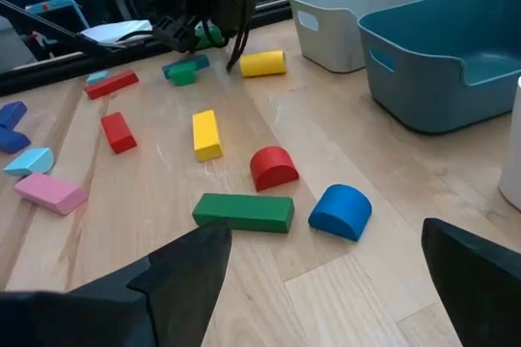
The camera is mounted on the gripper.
Carrying the long pink block @ (58,196) to the green bar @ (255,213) means a horizontal move to the right in the frame.
from the camera's view, the red block @ (272,168) is, relative to the long pink block @ (58,196), on the right.
In this photo, the way the blue half-round block @ (339,217) must go, left or right, to reach the long pink block @ (58,196) is left.
